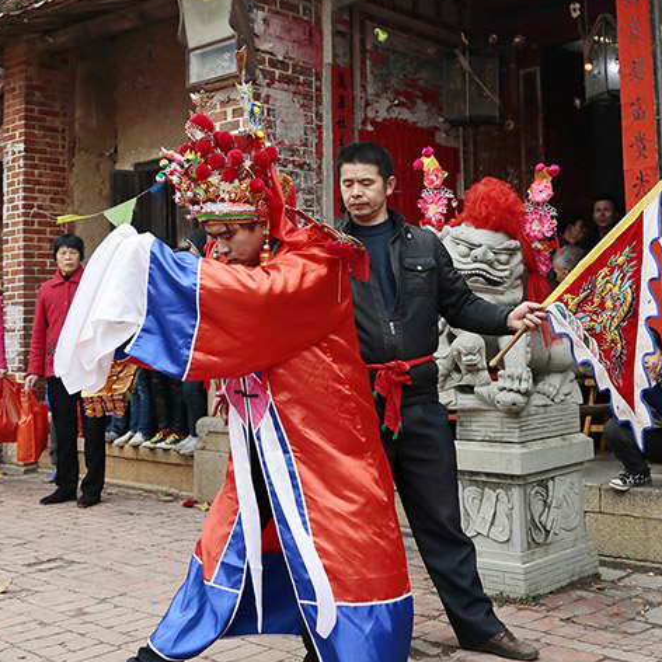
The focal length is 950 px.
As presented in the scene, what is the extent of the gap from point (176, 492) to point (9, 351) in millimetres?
2806

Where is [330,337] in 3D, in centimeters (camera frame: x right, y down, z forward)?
(0, 2, 317)

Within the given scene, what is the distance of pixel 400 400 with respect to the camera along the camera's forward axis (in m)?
3.60

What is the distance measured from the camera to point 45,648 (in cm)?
408

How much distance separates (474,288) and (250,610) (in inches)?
79.0

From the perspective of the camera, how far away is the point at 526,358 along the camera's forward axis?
463 cm

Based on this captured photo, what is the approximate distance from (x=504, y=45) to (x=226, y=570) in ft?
23.2

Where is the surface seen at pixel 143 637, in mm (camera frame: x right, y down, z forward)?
(-815, 1336, 4160)

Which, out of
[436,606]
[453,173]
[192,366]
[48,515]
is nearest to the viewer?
[192,366]

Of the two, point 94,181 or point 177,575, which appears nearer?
point 177,575

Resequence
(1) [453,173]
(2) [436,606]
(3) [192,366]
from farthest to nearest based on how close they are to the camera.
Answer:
(1) [453,173], (2) [436,606], (3) [192,366]

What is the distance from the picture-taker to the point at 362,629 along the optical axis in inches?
117

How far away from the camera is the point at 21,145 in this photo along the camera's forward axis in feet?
31.6

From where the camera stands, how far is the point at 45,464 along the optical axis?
963 cm

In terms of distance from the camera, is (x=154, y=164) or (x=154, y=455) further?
(x=154, y=164)

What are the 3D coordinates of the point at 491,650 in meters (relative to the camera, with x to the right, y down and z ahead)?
(0.63, 1.26, 3.71)

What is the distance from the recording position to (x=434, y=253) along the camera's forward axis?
3703 millimetres

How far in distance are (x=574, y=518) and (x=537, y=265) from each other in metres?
1.31

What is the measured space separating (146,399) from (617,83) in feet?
15.2

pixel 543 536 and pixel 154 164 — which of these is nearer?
pixel 543 536

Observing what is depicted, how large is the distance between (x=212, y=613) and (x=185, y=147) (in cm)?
155

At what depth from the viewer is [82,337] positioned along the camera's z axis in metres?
2.89

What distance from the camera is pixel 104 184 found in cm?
1011
